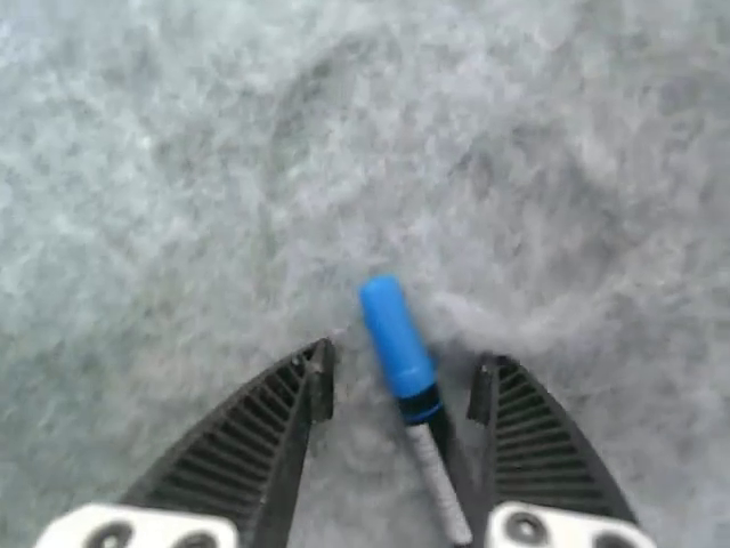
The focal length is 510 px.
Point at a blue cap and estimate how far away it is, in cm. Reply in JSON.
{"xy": [406, 364], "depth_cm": 12.4}
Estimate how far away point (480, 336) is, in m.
0.130
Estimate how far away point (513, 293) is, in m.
0.130
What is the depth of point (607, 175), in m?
0.128
